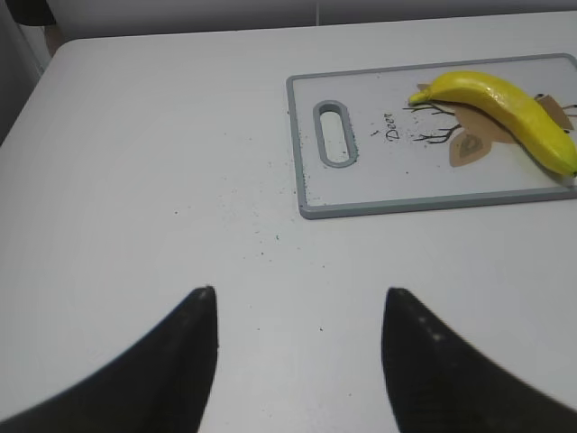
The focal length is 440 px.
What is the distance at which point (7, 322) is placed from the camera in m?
0.366

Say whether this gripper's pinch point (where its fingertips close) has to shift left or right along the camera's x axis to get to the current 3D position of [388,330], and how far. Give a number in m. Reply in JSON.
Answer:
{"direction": "right", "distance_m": 0.022}

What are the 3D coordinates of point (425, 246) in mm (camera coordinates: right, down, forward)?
(121, 39, 397)

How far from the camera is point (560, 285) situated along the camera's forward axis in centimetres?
36.7

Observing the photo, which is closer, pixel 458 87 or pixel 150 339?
pixel 150 339

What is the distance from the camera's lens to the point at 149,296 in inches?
14.82

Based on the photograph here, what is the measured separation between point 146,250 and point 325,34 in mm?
402

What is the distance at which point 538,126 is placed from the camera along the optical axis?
439mm

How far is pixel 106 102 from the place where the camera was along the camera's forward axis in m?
0.550

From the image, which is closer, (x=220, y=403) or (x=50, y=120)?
(x=220, y=403)

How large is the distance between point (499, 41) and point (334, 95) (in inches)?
9.94

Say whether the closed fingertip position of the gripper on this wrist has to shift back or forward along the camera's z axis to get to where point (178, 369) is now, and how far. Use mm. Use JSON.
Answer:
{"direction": "back", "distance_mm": 33}

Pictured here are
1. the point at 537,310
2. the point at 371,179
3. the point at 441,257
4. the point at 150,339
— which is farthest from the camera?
the point at 371,179

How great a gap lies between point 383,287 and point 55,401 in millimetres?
327

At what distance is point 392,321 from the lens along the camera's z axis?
4.23 inches

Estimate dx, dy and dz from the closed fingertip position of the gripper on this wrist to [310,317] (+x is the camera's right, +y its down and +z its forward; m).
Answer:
(0.014, 0.060, 0.237)

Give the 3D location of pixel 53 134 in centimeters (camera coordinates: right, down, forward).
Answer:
(-27.4, -7.9, 51.5)

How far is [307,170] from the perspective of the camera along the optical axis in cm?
45.4

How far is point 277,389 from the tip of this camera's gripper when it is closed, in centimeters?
22.8

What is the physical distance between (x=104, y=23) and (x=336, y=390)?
60.6 cm

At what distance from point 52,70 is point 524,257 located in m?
0.606

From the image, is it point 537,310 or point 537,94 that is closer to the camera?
point 537,310

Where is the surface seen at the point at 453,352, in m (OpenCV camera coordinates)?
(0.031, 0.028, 0.085)

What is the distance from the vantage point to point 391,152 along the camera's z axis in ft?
1.523

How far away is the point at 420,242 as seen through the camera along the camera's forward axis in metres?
0.400

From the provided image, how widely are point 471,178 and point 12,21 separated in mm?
635

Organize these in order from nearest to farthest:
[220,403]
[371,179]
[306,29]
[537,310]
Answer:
1. [220,403]
2. [537,310]
3. [371,179]
4. [306,29]
